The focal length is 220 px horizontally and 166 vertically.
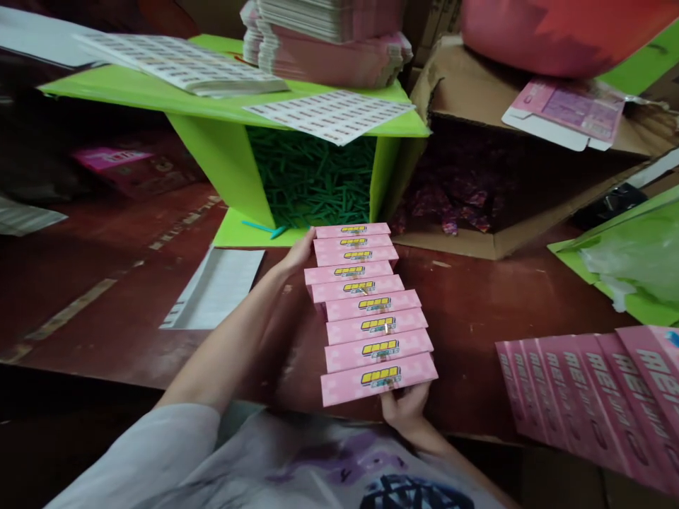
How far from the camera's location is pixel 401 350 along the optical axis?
0.269m

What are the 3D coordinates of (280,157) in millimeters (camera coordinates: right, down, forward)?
(-154, -352, 657)

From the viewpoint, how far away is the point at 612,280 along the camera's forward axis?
50.7 cm

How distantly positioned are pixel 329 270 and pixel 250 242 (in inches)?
12.92

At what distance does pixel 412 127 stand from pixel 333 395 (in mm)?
451

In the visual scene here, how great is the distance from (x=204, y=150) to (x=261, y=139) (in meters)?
0.199

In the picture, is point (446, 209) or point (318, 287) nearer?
point (318, 287)

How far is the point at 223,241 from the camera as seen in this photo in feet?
2.001

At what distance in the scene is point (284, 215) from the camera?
0.657 meters

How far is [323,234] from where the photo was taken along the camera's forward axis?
40.0 centimetres

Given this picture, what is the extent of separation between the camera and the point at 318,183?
2.246 feet

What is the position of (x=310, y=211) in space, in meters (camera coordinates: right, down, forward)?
(-0.076, -0.161, 0.663)

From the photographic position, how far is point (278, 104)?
33.7 centimetres

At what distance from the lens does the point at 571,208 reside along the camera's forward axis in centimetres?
35.8

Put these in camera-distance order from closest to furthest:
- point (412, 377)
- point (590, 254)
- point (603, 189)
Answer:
point (412, 377) → point (603, 189) → point (590, 254)

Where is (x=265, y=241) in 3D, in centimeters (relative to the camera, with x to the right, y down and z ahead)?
(-17.6, -4.4, 60.6)

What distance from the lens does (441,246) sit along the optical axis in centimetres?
59.2

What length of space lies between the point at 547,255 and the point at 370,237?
62.0 cm

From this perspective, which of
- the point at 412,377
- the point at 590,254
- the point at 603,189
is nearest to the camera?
the point at 412,377

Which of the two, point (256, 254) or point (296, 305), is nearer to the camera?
point (296, 305)

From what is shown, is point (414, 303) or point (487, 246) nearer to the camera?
point (414, 303)

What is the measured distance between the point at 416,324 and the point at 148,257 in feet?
2.005

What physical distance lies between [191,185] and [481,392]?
3.283 ft
